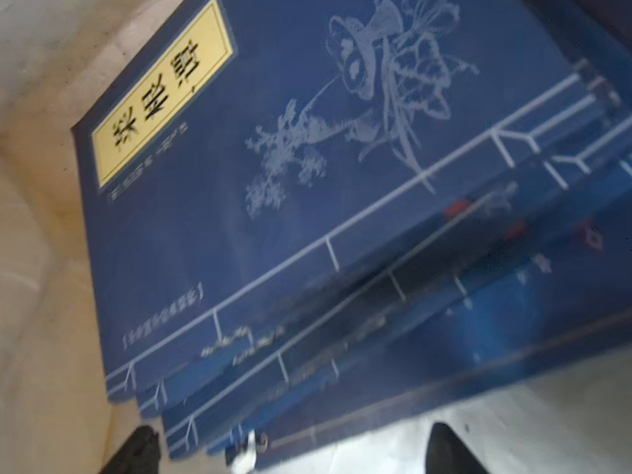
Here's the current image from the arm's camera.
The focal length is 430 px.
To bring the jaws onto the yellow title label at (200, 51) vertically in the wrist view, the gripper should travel 0.062 m up.
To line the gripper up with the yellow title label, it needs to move 0.038 m left.
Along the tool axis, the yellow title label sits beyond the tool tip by 0.117 m.
